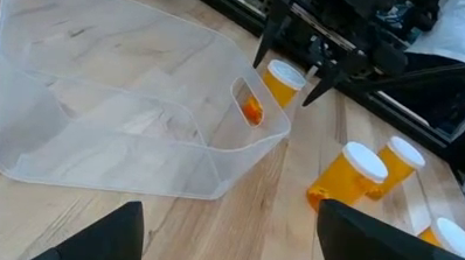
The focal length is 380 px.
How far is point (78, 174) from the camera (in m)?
0.241
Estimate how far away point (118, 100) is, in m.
0.341
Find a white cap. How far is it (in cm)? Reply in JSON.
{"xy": [365, 160], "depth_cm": 33.8}
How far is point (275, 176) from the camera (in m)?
0.376
